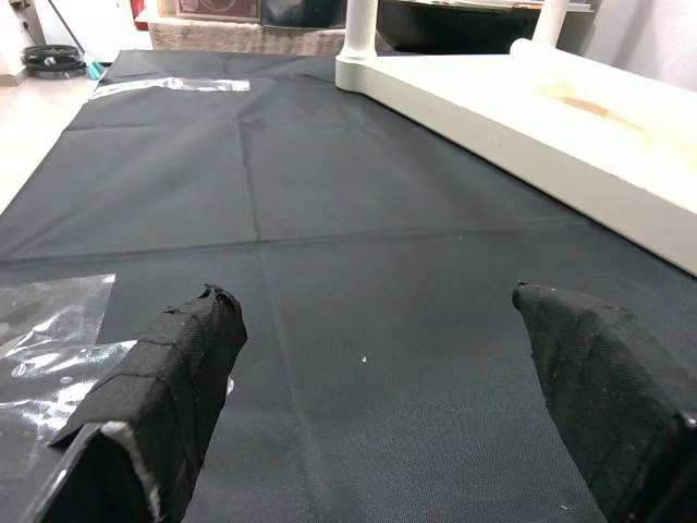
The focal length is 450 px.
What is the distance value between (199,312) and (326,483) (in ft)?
0.312

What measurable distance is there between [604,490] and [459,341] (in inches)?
5.45

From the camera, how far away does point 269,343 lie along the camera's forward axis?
0.201 meters

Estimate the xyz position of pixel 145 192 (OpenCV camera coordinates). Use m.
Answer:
(-0.146, -0.050, 0.308)

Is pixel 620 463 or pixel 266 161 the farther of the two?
pixel 266 161

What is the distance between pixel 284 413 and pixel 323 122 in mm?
345

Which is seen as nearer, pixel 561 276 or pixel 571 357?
pixel 571 357

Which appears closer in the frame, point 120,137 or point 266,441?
point 266,441

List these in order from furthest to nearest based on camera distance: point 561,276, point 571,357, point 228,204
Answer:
1. point 228,204
2. point 561,276
3. point 571,357

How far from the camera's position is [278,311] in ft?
0.718

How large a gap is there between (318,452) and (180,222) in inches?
7.05

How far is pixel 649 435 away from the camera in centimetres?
6.3

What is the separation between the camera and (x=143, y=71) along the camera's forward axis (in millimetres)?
578

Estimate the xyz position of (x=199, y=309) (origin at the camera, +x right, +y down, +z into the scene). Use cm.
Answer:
(-2.9, 0.9, 8.4)

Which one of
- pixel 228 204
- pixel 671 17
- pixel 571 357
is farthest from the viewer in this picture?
pixel 671 17

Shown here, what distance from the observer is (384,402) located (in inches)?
7.06

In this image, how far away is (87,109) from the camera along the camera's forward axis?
0.440m

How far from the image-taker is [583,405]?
3.08 inches

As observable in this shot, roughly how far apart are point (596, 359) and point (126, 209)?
288 millimetres

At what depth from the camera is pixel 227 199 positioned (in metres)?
0.306

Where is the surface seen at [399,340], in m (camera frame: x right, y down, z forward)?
(0.020, 0.036, 0.208)

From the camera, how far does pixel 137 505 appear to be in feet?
0.207

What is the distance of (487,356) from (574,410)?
0.411 ft
